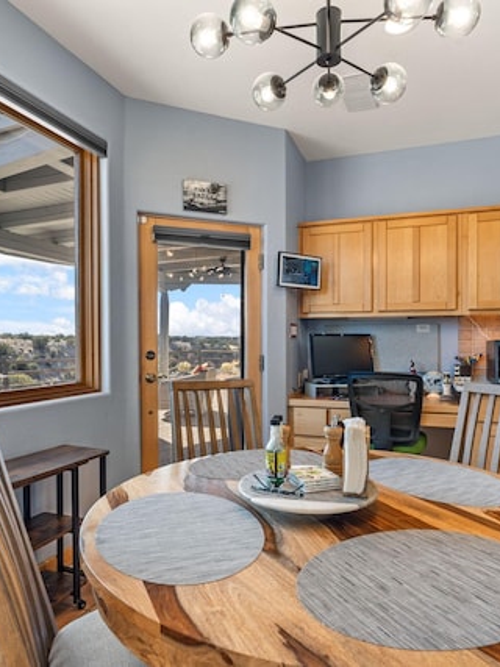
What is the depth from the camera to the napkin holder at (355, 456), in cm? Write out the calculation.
Edges: (356, 417), (354, 495)
True size across the line of sight ≈ 20.1 cm
Size in pixels = √((356 - 354)² + (495 - 417)²) = 78 px
Focal length ≈ 470 px
Depth = focal length × true size / size in pixels = 470 × 20.1 / 78 = 121.1 cm
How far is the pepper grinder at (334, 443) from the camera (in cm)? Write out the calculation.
Edges: (337, 418), (335, 474)
True size across the line of sight ≈ 15.8 cm
Size in pixels = √((337 - 335)² + (474 - 418)²) = 56 px
Depth = focal length × true size / size in pixels = 470 × 15.8 / 56 = 132.6 cm
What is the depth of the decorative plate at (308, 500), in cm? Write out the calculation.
Edges: (232, 488), (377, 497)
True size across the line of sight ≈ 35.6 cm
Size in pixels = √((377 - 232)² + (497 - 488)²) = 145 px
Depth = focal length × true size / size in pixels = 470 × 35.6 / 145 = 115.4 cm
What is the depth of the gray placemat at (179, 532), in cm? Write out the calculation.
Edges: (95, 538), (264, 538)
True size across the line of sight ≈ 36.9 cm
Size in pixels = 264 - 95 = 169 px
Depth = focal length × true size / size in pixels = 470 × 36.9 / 169 = 102.6 cm
